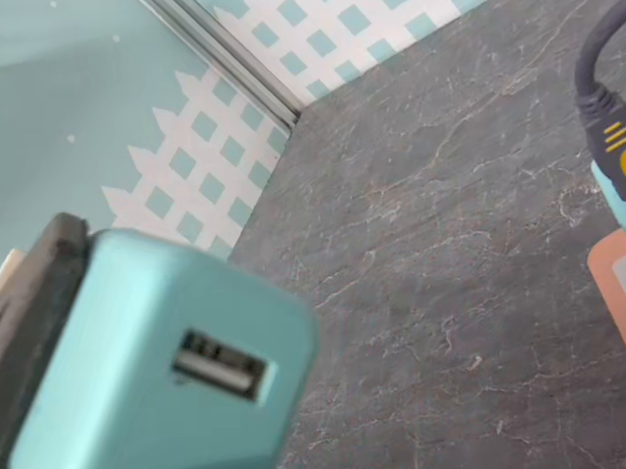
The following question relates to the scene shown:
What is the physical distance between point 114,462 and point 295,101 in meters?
0.79

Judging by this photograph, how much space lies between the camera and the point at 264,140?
835 millimetres

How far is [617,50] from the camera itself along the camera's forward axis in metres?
0.39

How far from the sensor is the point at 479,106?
0.47 m

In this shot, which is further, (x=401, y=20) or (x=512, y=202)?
(x=401, y=20)

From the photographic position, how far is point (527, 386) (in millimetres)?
292

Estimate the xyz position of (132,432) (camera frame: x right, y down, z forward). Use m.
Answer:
(-0.020, 0.020, 0.063)

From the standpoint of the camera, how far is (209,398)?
67 millimetres

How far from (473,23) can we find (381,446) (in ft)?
1.20

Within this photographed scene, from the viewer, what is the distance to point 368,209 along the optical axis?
503 mm

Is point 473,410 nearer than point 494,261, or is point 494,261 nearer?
point 473,410

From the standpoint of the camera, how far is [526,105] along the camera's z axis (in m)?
0.43

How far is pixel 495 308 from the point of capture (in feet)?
1.10

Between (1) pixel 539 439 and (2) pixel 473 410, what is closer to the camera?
(1) pixel 539 439

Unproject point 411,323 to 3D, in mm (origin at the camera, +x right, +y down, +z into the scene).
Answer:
(57, 52, 379)

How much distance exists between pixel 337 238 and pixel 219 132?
344 millimetres

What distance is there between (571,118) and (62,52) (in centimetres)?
55.1

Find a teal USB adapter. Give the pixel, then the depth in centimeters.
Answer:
(154, 400), 6.4 centimeters
